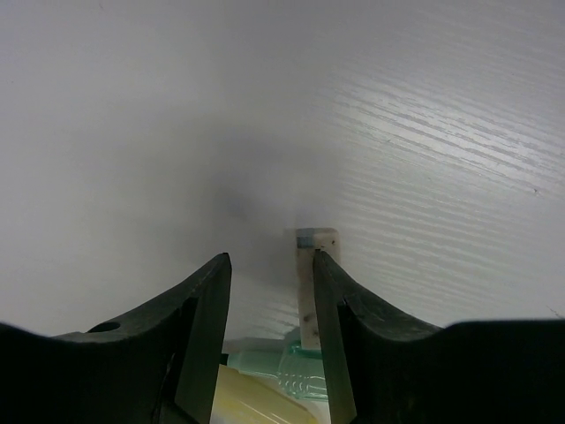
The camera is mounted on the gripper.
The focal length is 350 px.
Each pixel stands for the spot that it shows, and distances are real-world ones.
I'd like to know the distance between the spot at pixel <462, 282> and the spot at pixel <103, 209>.
=> Approx. 173 millimeters.
I'd like to know the distance between the spot at pixel <356, 53> and the spot at pixel <249, 367>.
=> Approx. 151 millimeters.
I'd like to know the distance between the spot at pixel <268, 259> and the spot at pixel <258, 304>.
=> Approx. 24 millimeters.
How big is the depth gap between the spot at pixel <258, 304> and the spot at pixel <356, 53>?
=> Approx. 25 millimeters.
Could you check if the spot at pixel <103, 209> is closer to the camera than 200 millimeters? (yes/no)
=> Yes.
Looking at this photo, what's the depth of the spot at pixel <109, 23>?
=> Approx. 153 millimeters.
Does the gap between the lens and the spot at pixel <462, 282> exceed 400 millimeters? (yes/no)
=> No.
